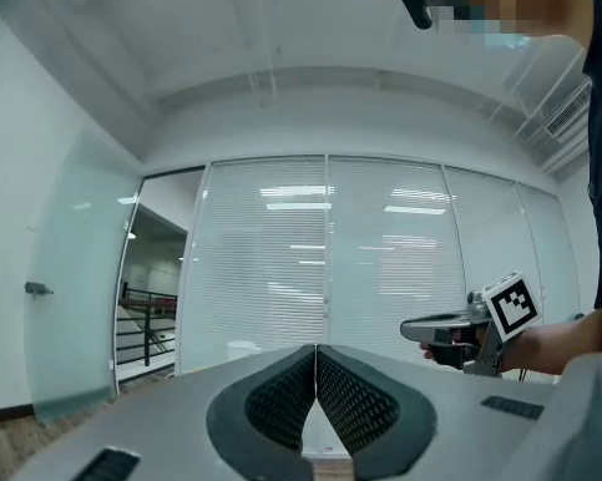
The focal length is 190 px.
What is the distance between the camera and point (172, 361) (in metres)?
2.245

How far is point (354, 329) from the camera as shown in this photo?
45.41 inches

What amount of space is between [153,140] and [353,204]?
2.592 m

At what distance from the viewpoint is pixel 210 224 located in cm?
153.7

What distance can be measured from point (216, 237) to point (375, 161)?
1530mm

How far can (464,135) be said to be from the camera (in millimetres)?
1547

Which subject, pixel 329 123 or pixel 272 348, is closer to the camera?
pixel 272 348

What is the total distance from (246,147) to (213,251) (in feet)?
3.362

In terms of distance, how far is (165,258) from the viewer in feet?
11.049

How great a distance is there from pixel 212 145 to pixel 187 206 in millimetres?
1397

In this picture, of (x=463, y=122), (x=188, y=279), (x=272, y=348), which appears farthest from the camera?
(x=463, y=122)

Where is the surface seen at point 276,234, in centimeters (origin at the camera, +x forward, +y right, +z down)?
(144.7, -19.3, -4.4)

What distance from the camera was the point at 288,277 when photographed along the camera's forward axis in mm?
1332

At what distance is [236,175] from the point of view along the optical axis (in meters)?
1.676

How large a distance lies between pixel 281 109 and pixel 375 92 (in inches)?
44.37

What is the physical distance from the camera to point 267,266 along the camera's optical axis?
137.5 cm

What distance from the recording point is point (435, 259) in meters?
1.227

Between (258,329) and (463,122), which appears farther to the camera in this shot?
(463,122)

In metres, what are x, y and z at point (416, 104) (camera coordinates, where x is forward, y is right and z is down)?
(1.724, 1.327, -1.640)

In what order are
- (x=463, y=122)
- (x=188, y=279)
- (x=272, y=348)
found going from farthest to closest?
(x=463, y=122) > (x=188, y=279) > (x=272, y=348)

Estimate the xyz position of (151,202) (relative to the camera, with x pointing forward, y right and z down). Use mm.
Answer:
(2113, -1951, -515)

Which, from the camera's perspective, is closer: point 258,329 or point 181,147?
point 258,329

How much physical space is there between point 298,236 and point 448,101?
2.635 metres
